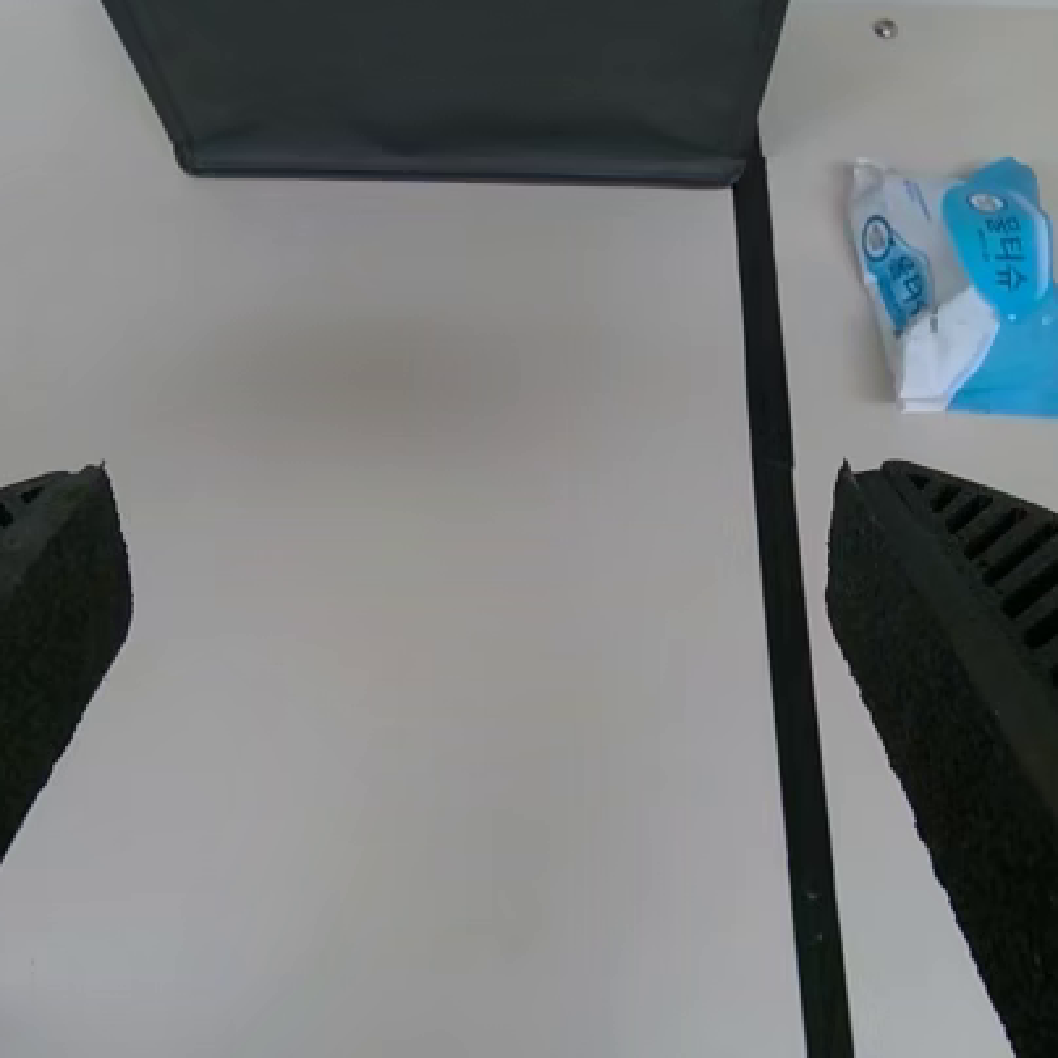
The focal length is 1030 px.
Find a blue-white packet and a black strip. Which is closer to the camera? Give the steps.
Blue-white packet: at (983, 336), depth ~ 44.4 cm
Black strip: at (755, 265), depth ~ 51.5 cm
Compare the depths: 44.4 < 51.5
Closer: blue-white packet
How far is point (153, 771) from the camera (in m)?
0.407
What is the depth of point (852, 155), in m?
0.547
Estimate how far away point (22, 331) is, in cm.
49.1
